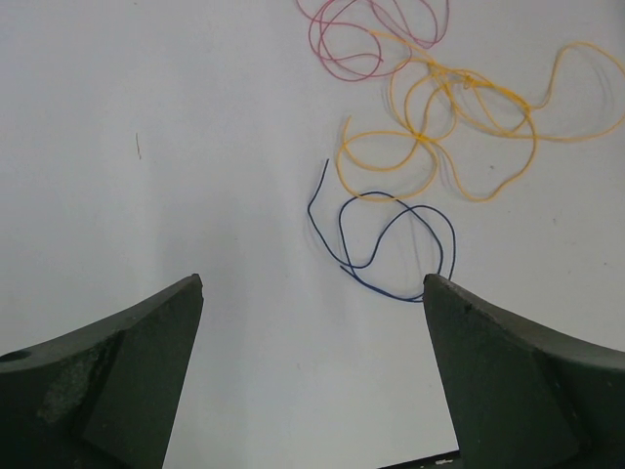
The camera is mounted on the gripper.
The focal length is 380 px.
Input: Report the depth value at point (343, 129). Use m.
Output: 0.365
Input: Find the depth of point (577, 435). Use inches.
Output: 2.5
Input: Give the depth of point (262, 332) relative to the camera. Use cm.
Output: 33.1
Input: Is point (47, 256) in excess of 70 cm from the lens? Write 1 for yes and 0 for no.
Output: 0
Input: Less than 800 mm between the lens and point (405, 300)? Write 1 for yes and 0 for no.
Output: 1
